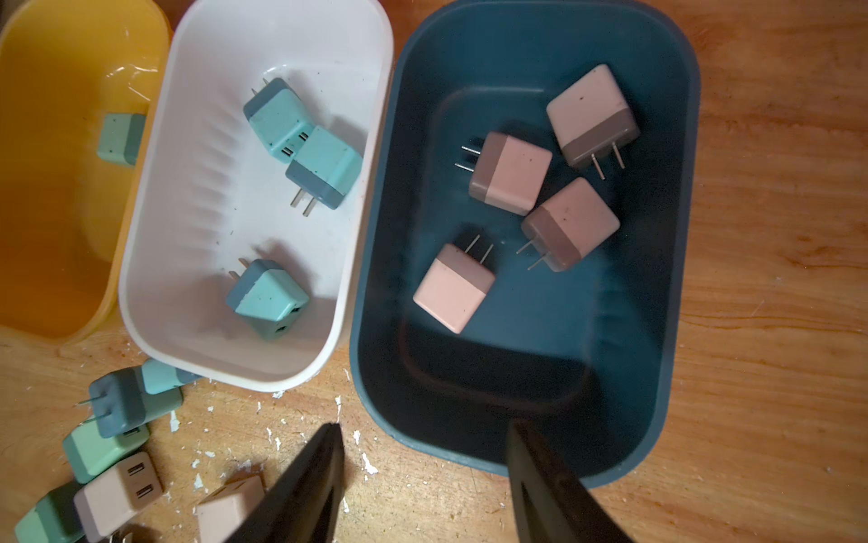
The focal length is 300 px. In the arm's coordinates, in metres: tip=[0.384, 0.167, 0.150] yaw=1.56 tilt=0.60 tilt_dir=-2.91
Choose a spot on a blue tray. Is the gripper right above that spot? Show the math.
Blue tray: pixel (562, 355)
Spot straight below the gripper: (455, 360)
Error right in the picture ≈ 0.074 m
Error up in the picture ≈ 0.006 m
Picture right, in the arm's axes = (cos(yaw), sin(yaw)) = (cos(1.56), sin(1.56)) = (0.011, 1.000)
Picture up, in the arm's axes = (-sin(yaw), cos(yaw)) = (-1.000, 0.011)
Move = error right × picture right + error up × picture up = 0.074 × (0.011, 1.000) + 0.006 × (-1.000, 0.011) = (-0.005, 0.074) m
New position = tip + move = (0.384, 0.167) + (-0.005, 0.074) = (0.379, 0.241) m
Length of the move = √((-0.005)² + 0.074²) = 0.074 m
Lined up (within 0.02 m)? 0.074 ≥ 0.02, so no
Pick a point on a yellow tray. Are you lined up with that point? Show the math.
Yellow tray: pixel (82, 51)
Spot straight below the gripper: (455, 360)
Error right in the picture ≈ -0.341 m
Error up in the picture ≈ 0.253 m
Picture right, in the arm's axes = (cos(yaw), sin(yaw)) = (cos(1.56), sin(1.56)) = (0.011, 1.000)
Picture up, in the arm's axes = (-sin(yaw), cos(yaw)) = (-1.000, 0.011)
Move = error right × picture right + error up × picture up = -0.341 × (0.011, 1.000) + 0.253 × (-1.000, 0.011) = (-0.257, -0.338) m
New position = tip + move = (0.384, 0.167) + (-0.257, -0.338) = (0.127, -0.171) m
Length of the move = √((-0.257)² + (-0.338)²) = 0.425 m
Lined up (within 0.02 m)? 0.425 ≥ 0.02, so no
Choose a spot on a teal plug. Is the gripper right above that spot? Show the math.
Teal plug: pixel (266, 297)
Spot straight below the gripper: (455, 360)
Error right in the picture ≈ -0.138 m
Error up in the picture ≈ 0.044 m
Picture right, in the arm's axes = (cos(yaw), sin(yaw)) = (cos(1.56), sin(1.56)) = (0.011, 1.000)
Picture up, in the arm's axes = (-sin(yaw), cos(yaw)) = (-1.000, 0.011)
Move = error right × picture right + error up × picture up = -0.138 × (0.011, 1.000) + 0.044 × (-1.000, 0.011) = (-0.046, -0.138) m
New position = tip + move = (0.384, 0.167) + (-0.046, -0.138) = (0.338, 0.029) m
Length of the move = √((-0.046)² + (-0.138)²) = 0.145 m
Lined up (within 0.02 m)? 0.145 ≥ 0.02, so no
